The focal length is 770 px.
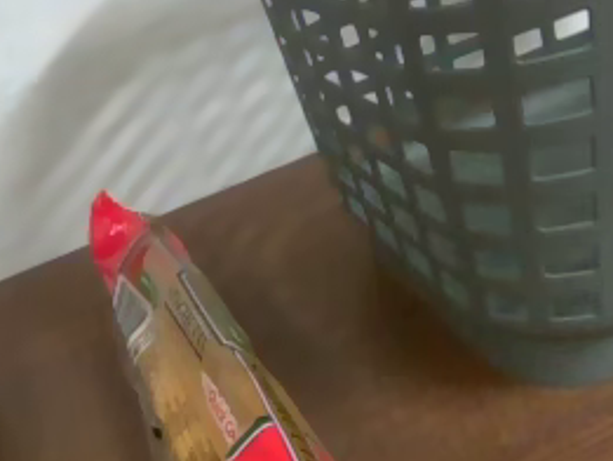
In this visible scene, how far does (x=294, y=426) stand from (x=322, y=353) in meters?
0.125

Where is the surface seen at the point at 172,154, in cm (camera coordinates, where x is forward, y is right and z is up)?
(62.0, -11.1, 6.2)

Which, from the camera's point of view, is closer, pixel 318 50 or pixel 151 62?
pixel 318 50

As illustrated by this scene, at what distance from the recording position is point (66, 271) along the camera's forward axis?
0.580 metres

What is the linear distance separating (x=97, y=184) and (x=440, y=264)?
34.0 centimetres

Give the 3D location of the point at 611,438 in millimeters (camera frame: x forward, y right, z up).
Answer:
(328, 123, -85)

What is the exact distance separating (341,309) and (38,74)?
29.3 centimetres

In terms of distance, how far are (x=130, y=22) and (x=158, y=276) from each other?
10.00 inches

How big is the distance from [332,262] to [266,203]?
120 millimetres

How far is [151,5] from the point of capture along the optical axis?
0.573 m

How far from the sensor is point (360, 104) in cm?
35.3

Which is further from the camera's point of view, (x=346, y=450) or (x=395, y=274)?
(x=395, y=274)

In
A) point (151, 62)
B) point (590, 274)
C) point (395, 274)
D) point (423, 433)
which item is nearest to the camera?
point (590, 274)

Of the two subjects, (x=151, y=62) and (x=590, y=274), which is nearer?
(x=590, y=274)

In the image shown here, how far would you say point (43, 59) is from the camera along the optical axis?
0.554m

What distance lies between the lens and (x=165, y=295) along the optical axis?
1.271ft

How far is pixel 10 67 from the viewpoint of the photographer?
1.790 ft

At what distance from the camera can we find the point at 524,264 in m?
0.314

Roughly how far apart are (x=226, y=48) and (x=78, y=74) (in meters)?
0.118

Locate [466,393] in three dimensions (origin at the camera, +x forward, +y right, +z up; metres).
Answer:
(0.369, 0.073, -0.077)

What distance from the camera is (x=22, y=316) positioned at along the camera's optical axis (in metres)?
0.532

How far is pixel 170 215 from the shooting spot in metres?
0.625

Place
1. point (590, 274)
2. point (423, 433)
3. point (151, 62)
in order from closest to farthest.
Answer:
point (590, 274)
point (423, 433)
point (151, 62)
